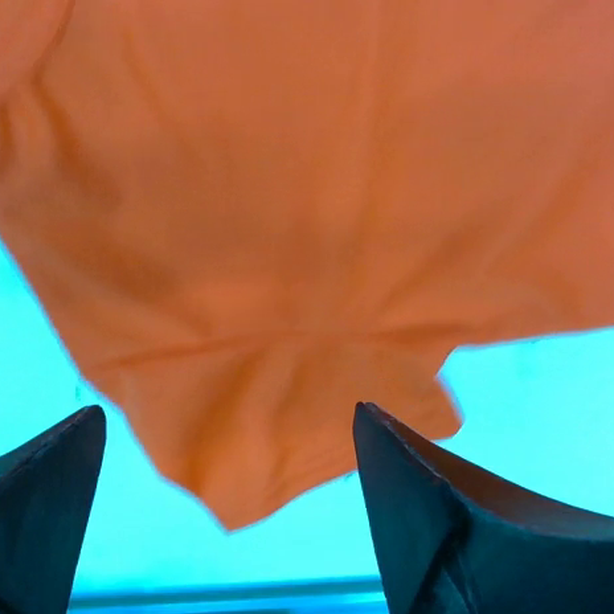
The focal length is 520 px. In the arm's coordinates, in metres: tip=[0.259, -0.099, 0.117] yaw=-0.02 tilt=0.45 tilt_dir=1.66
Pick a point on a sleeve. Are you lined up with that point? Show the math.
Sleeve: pixel (237, 424)
Where the gripper would land: (249, 288)
Error right in the image ≈ -0.006 m
Error up in the image ≈ -0.076 m
Image right, in the arm's axes = (cos(yaw), sin(yaw)) = (cos(-0.02), sin(-0.02)) = (1.000, -0.020)
Image up, in the arm's axes = (-sin(yaw), cos(yaw)) = (0.020, 1.000)
Move = error right × image right + error up × image up = -0.006 × (1.000, -0.020) + (-0.076) × (0.020, 1.000) = (-0.008, -0.076) m
Goal = tip + move = (0.259, -0.099) + (-0.008, -0.076) = (0.251, -0.175) m
Distance to move = √((-0.008)² + (-0.076)²) = 0.076 m
Lined up (within 0.02 m)? 0.076 ≥ 0.02, so no
